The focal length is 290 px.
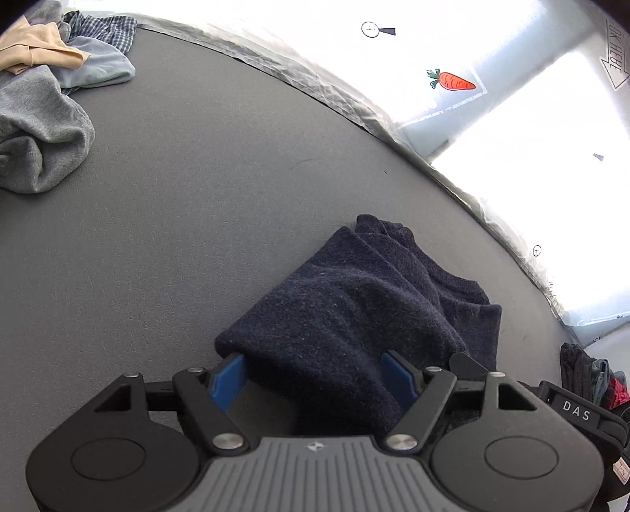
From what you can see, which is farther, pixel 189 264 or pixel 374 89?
pixel 374 89

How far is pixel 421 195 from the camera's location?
433 millimetres

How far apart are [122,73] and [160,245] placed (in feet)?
0.872

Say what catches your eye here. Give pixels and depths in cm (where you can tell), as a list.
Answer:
- dark grey table (176, 205): 23.7 cm
- white carrot-print sheet (450, 80): 31.8 cm
- navy knit sweater (354, 299)

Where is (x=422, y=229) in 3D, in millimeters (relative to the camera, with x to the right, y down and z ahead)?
(156, -82, 397)

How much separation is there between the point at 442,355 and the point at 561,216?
512mm

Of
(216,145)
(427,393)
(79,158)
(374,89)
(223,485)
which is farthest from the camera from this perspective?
(374,89)

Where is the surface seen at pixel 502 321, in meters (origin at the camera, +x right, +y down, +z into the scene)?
(0.325, 0.061, 0.431)

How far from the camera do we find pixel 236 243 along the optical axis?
0.831 feet

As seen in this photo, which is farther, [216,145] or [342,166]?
[342,166]

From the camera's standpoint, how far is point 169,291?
0.210 m

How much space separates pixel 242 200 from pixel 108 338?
17.5cm

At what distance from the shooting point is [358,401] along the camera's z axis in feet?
0.512

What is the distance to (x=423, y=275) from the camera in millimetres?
279

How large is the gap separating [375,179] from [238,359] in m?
0.339

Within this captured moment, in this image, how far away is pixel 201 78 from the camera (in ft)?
1.019

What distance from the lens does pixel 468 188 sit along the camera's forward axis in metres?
0.473

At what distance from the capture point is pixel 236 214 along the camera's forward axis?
0.863 feet
